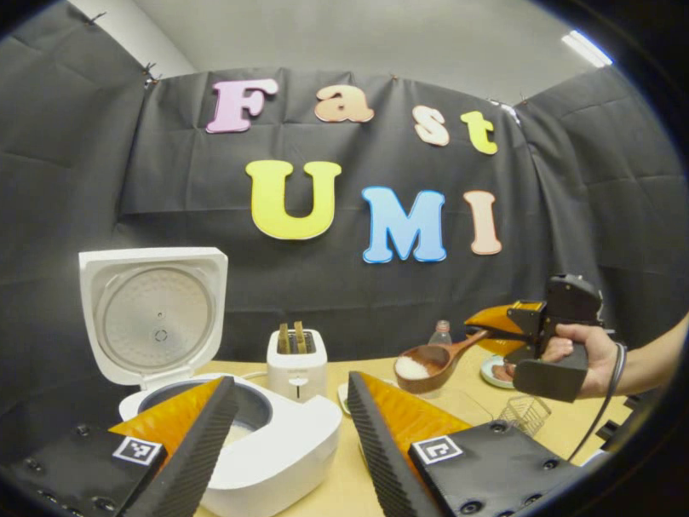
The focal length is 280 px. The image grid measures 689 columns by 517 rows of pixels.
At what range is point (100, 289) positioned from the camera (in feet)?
0.76

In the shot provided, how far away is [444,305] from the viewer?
1.03m

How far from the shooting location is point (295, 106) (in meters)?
0.87

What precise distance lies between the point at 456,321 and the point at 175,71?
261.9cm

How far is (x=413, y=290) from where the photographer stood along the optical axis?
3.282 feet

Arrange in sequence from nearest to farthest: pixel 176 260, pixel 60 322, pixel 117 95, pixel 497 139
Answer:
pixel 176 260 → pixel 60 322 → pixel 117 95 → pixel 497 139

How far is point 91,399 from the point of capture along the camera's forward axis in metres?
0.50

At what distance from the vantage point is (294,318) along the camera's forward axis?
919mm

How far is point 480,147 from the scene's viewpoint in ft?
3.34

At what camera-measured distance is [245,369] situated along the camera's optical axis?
0.76 meters

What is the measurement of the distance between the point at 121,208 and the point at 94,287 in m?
0.78

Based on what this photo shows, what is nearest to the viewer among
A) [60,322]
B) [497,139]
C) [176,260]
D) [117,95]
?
[176,260]

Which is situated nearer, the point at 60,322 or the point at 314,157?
the point at 60,322

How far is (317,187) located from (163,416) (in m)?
0.90

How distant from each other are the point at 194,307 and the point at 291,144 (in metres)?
0.74

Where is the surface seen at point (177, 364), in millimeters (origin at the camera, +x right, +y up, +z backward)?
(-285, -218, -379)

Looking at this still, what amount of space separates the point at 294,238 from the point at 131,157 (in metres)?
0.74

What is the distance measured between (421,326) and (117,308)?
99.9cm

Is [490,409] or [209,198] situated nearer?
[490,409]

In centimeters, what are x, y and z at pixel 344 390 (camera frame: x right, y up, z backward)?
(1.5, -39.4, -64.4)

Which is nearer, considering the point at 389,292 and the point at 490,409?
the point at 490,409

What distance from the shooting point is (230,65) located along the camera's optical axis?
160.1 cm

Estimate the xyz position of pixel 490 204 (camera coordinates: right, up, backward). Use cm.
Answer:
(62.5, 25.0, -101.2)
